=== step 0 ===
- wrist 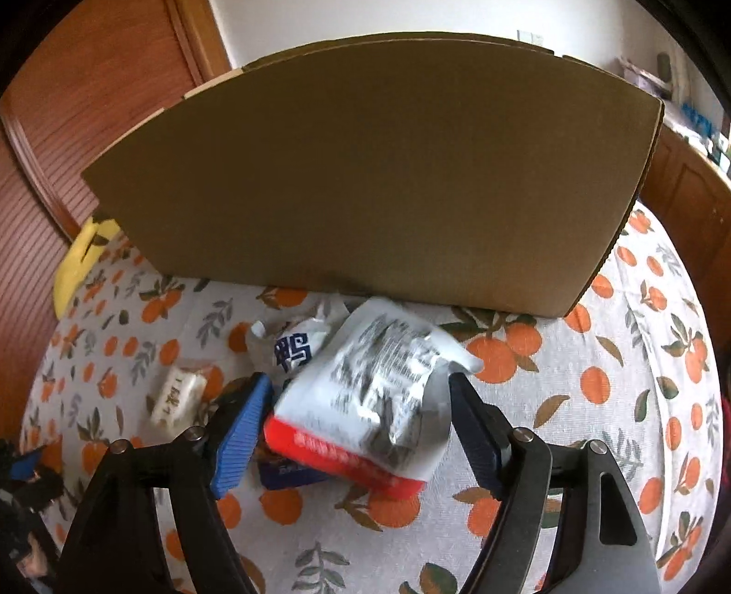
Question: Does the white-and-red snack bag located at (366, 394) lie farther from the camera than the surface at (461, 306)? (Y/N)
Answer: N

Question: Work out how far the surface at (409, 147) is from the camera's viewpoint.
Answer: 78mm

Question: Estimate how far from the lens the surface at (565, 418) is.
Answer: 99mm

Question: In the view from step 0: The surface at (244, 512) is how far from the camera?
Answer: 95mm

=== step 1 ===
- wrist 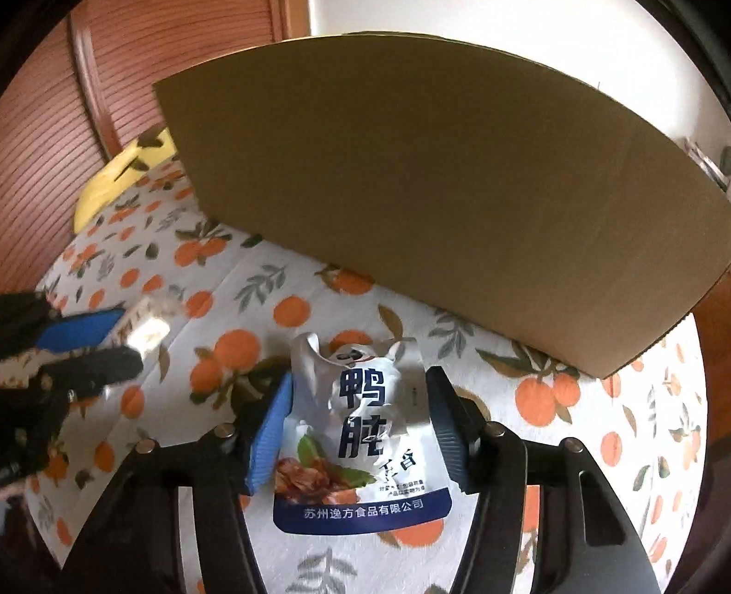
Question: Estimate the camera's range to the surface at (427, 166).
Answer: 87mm

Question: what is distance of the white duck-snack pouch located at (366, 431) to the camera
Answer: 95mm

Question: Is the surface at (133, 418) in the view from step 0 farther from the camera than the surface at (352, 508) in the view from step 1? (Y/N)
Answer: Y

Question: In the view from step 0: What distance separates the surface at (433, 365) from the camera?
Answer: 118mm

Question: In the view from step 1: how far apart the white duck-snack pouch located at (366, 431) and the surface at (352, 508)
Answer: 30mm

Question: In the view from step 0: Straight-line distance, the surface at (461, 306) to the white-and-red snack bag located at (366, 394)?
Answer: 70mm

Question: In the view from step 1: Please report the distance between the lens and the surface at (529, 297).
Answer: 107mm

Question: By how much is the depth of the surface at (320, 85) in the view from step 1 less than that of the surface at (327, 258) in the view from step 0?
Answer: 59mm

